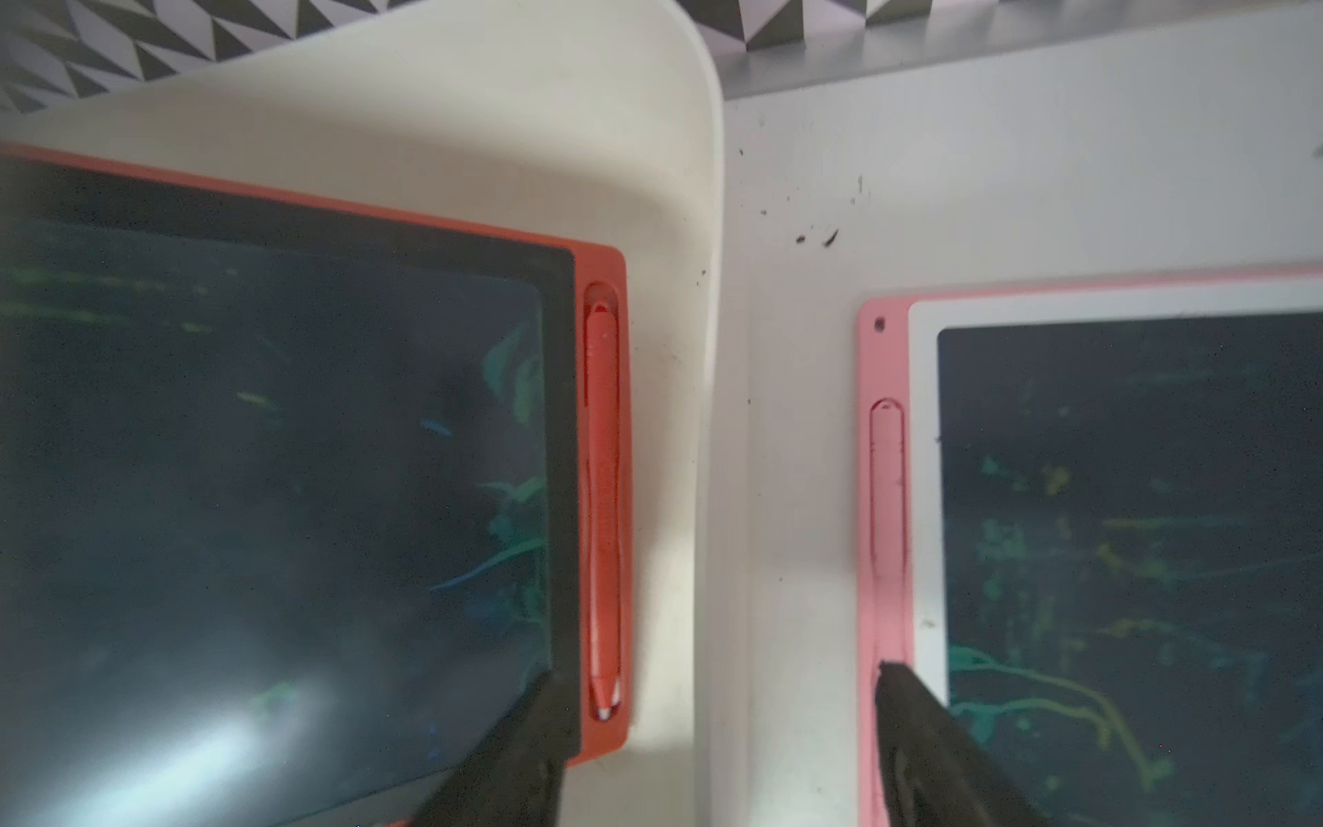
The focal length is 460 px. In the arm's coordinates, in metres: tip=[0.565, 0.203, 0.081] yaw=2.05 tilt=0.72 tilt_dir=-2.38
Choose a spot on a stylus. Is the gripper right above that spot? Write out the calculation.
Stylus: pixel (600, 501)
Going straight down, the gripper lands at: (730, 634)
Offset right in the picture ≈ -0.039 m
Offset up in the picture ≈ 0.040 m
Picture right, in the arm's axes = (cos(yaw), sin(yaw)) = (cos(2.05), sin(2.05)) = (-0.461, 0.887)
Picture up, in the arm's axes = (-sin(yaw), cos(yaw)) = (-0.887, -0.461)
Move = offset right × picture right + offset up × picture up = -0.039 × (-0.461, 0.887) + 0.040 × (-0.887, -0.461) = (-0.018, -0.053) m
Target = tip + move = (0.565, 0.203) + (-0.018, -0.053) = (0.547, 0.150) m
Length of the move = √((-0.018)² + (-0.053)²) = 0.056 m
Lined up (within 0.02 m)? 0.056 ≥ 0.02, so no
